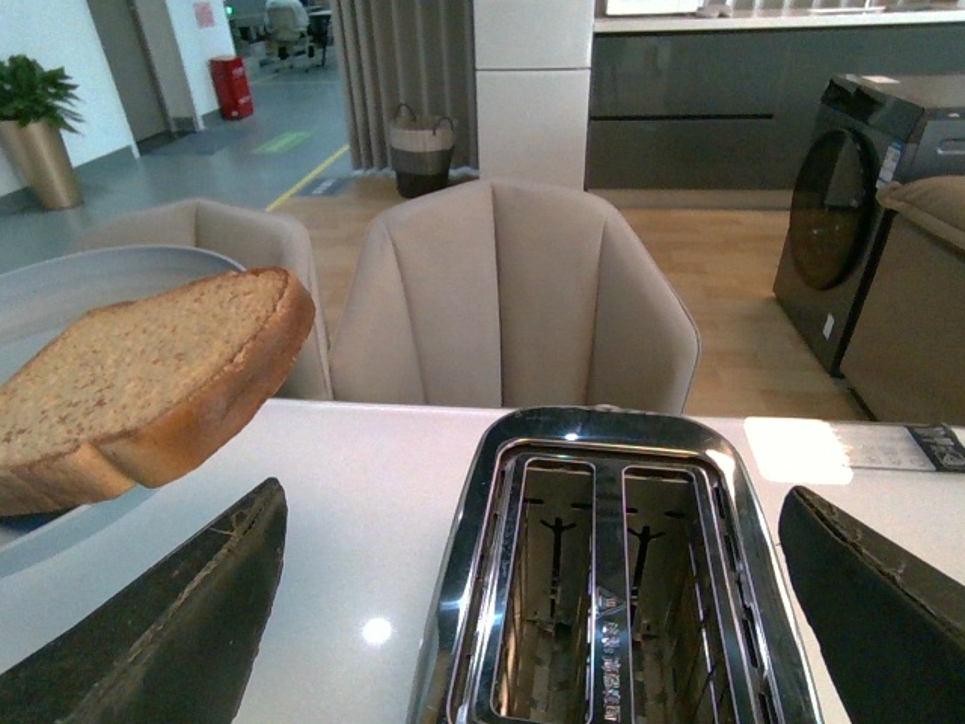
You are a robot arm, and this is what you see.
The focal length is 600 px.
Which direction and how far sideways to align the fingertips with the chrome-topped toaster at x=602, y=438? Answer in a sentence.
The horizontal offset in the image from the tool tip to the chrome-topped toaster at x=602, y=438 is 6.0 cm right.

how far in front of the tool tip is the chrome-topped toaster at x=602, y=438, along the approach
Answer in a sentence.
The forward distance from the fingertips along the gripper's axis to the chrome-topped toaster at x=602, y=438 is 20.3 cm.

